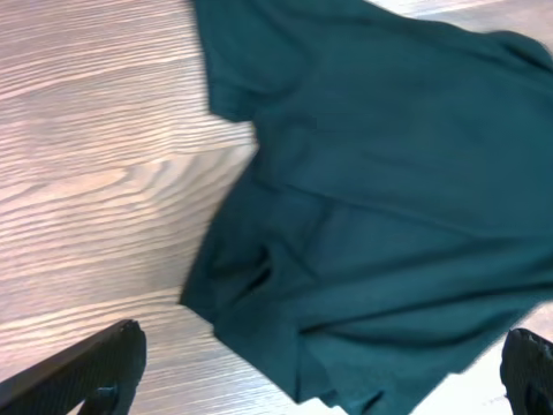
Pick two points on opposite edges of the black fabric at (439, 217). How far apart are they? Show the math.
Physical size ≈ 37.1 cm
Opposite edges: (431, 389), (448, 25)
Size in pixels = √((448 − 431)² + (389 − 25)²) = 364 px
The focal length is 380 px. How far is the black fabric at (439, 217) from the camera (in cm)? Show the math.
Depth = focal length × physical size / size in pixels = 380 × 37.1 / 364 = 38.7 cm
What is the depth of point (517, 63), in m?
0.375
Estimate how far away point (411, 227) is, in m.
0.379
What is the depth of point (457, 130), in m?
0.376
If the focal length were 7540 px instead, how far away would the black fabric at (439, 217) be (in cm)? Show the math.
Depth = focal length × physical size / size in pixels = 7540 × 37.1 / 364 = 768.5 cm
